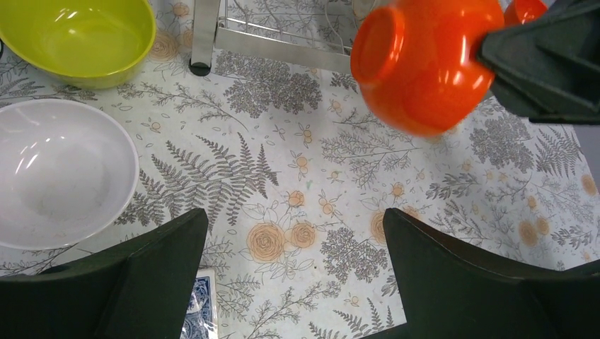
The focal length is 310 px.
Operator: In gripper-forward terms, how far away is the white bowl located at [69, 165] from the tips? In cm, please.
Robot: 8.6cm
Operator: Distance of the yellow-green bowl located at [84, 39] from the lens? In cm, please.
Robot: 28.7cm
Operator: Left or right: which way must the jaws travel to line up with the white bowl located at [69, 165]?
Robot: left
Operator: Estimate the left/right move needed to align the gripper with the yellow-green bowl located at [84, 39]. In cm, please.
Robot: 20.5cm to the left
